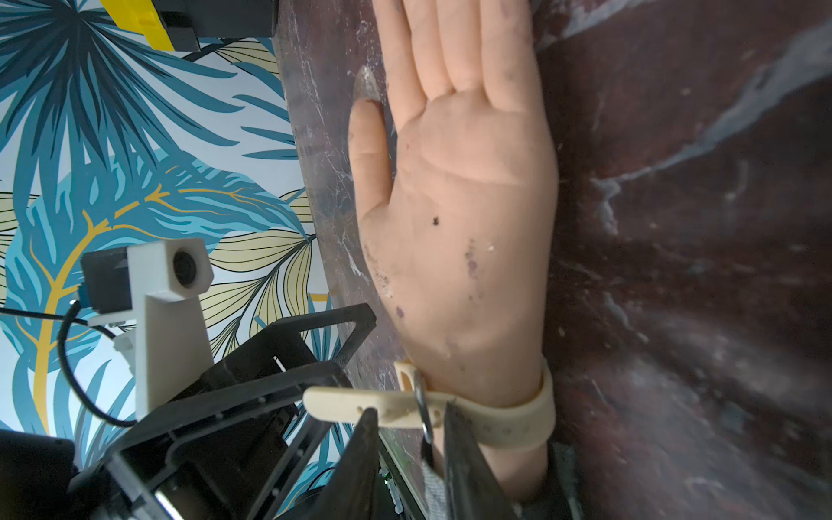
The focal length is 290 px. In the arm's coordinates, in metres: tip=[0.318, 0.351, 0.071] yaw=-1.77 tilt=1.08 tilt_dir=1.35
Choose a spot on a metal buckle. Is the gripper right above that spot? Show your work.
Metal buckle: pixel (420, 405)
Where the gripper would land: (415, 420)
Offset right in the image ~ 0.000 m
Offset up in the image ~ 0.004 m
Image right, in the arm's axes = (cos(yaw), sin(yaw)) = (cos(-1.77), sin(-1.77)) = (-0.198, -0.980)
Image up, in the arm's axes = (-sin(yaw), cos(yaw)) = (0.980, -0.198)
Move = offset right * image right + offset up * image up = 0.000 * (-0.198, -0.980) + 0.004 * (0.980, -0.198) = (0.004, -0.001) m
New position = tip + move = (0.318, 0.351) + (0.004, -0.001) = (0.322, 0.350) m
Length of the move = sqrt(0.004**2 + (-0.001)**2) = 0.004 m
Lined up (within 0.02 m)? 0.004 < 0.02, so yes
